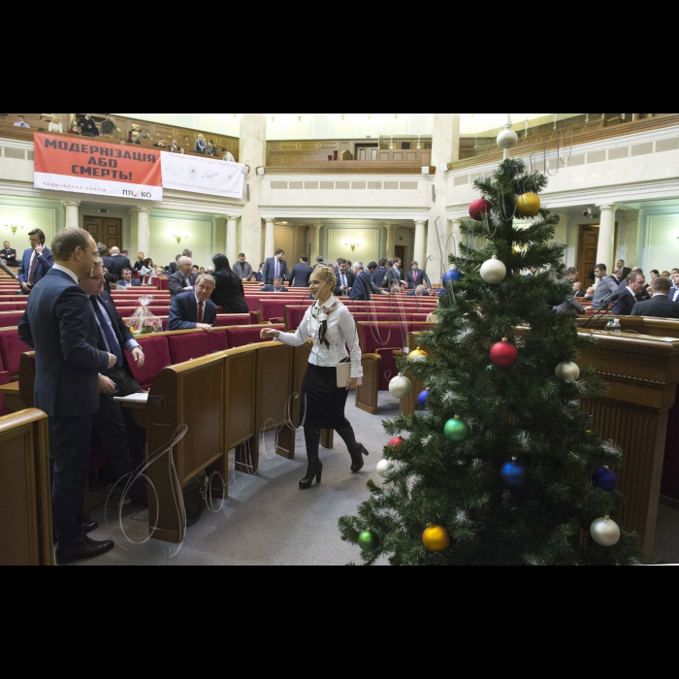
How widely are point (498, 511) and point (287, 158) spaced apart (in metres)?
19.3

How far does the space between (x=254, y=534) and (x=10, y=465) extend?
4.54ft

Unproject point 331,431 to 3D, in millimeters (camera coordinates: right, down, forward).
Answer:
(-64, 711, 4148)

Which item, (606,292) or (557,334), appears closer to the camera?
(557,334)

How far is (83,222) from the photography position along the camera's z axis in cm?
1808

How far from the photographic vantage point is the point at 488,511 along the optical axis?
183 centimetres

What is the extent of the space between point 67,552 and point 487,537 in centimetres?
186

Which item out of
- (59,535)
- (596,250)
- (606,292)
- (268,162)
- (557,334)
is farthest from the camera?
(268,162)

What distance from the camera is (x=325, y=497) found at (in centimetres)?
327

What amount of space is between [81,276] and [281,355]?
1.71m

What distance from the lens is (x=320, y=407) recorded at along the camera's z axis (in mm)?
3363

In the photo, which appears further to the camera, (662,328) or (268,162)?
(268,162)

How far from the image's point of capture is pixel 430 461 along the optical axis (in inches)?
73.0

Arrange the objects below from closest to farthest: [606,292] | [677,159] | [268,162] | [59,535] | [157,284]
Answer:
[59,535] → [606,292] → [677,159] → [157,284] → [268,162]

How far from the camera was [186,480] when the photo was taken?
2.72 meters

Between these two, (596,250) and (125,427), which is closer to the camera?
(125,427)

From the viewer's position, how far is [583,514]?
1.80m

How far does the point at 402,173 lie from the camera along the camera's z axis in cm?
1731

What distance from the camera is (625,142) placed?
11891mm

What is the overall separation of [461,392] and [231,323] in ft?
11.9

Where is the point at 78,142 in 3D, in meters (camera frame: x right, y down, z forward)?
(-6.95, -5.25, 14.21)

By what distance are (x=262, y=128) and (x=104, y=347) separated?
16739 millimetres

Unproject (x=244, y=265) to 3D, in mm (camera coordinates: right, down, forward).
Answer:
(-2099, -1647, 11867)
